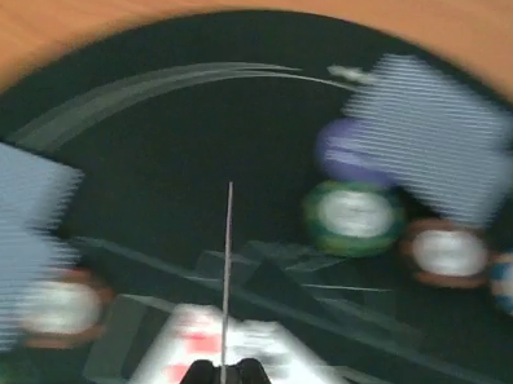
[request] For horizontal centring in the photo, must the green chip near (354, 217) travel left or right?
[reply] left
[request] From what you can see, is the green chip near (354, 217) too wide to fit between fingers opened to 2 cm? (Y/N)
[reply] Y
